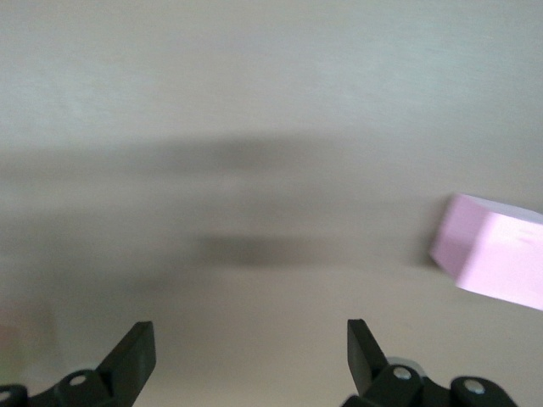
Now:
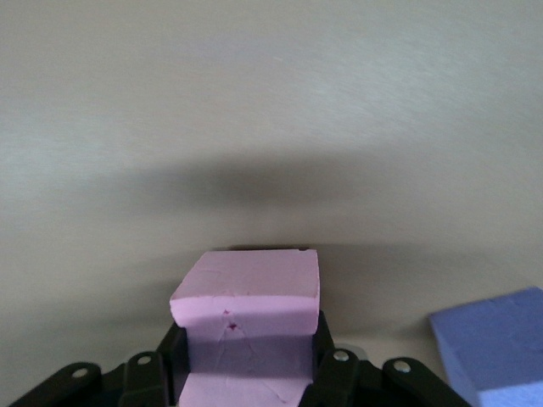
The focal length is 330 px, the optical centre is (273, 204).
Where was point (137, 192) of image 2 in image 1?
[350, 123]
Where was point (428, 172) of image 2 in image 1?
out of view
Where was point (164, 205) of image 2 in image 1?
[369, 135]
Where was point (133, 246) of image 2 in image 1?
[336, 164]
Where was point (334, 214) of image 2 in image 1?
[497, 156]
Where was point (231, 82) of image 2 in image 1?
[446, 49]
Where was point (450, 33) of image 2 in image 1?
out of view
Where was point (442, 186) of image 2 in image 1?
out of view
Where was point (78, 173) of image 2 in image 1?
[305, 103]
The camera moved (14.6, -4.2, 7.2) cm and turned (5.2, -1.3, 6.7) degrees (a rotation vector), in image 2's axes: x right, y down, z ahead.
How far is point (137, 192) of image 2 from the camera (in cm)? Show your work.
In image 1: (350, 123)
Lens distortion: small
Corrected for the turn = (350, 123) rotated by (-5.2, 1.3, -6.7) degrees = (348, 145)
Shift in x = 348 − 137 = 211 px
Pixels from centre = 348 − 273 = 75 px
Depth = (focal length × move right − pixels from centre × move ahead) / shift = (330 × 14.6 − 75 × 7.2) / 211 = (4818 − 540) / 211 = 4278 / 211 = 20.3 cm
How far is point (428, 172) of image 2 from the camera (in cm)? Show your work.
In image 1: out of view, so can't triangulate
Estimated depth ≈ 17.6 cm
